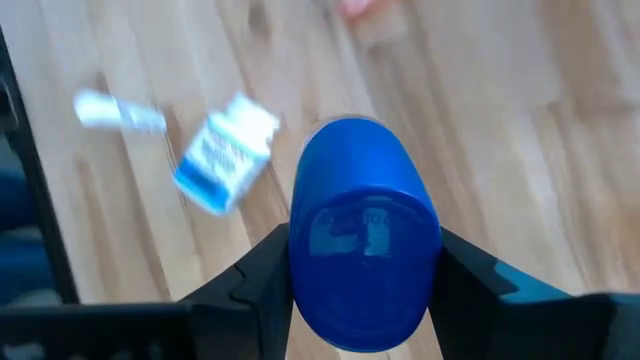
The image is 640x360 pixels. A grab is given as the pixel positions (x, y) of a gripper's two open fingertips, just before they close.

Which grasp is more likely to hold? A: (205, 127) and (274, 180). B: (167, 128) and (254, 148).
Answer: A

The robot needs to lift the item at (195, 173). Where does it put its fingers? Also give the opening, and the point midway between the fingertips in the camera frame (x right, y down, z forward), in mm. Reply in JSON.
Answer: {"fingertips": [[205, 115], [291, 165]], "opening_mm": 85, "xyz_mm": [-64, -33, 263]}

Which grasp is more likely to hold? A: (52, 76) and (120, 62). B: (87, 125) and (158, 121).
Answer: B

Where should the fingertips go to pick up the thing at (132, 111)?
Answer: [[117, 142], [126, 91]]

